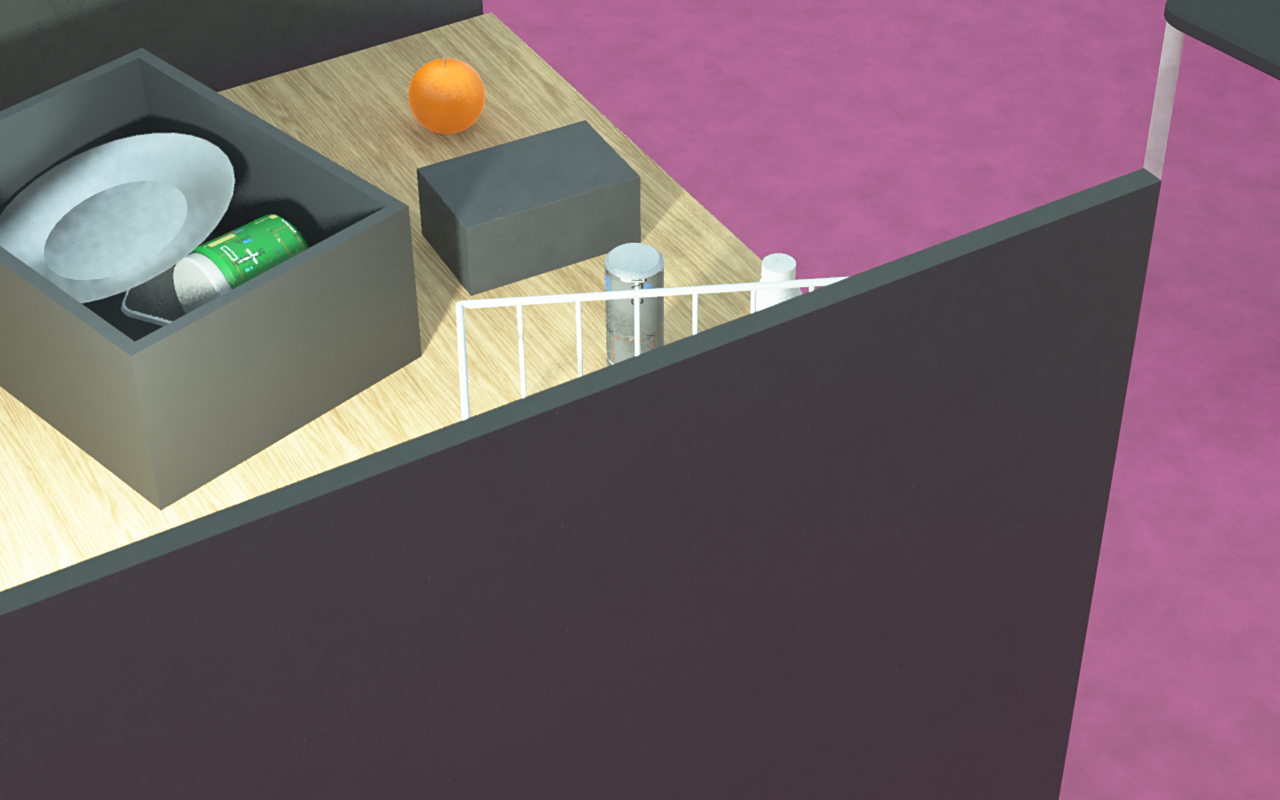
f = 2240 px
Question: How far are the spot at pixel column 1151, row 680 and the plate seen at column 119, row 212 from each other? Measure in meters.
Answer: approx 1.41 meters

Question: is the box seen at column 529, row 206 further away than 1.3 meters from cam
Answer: yes

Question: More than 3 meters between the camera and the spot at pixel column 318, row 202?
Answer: no

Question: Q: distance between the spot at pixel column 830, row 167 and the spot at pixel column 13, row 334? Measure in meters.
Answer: The distance is about 1.92 meters.

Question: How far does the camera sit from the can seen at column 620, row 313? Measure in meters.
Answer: The depth is 2.00 meters.

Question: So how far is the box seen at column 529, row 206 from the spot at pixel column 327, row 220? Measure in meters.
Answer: Approximately 0.20 meters.

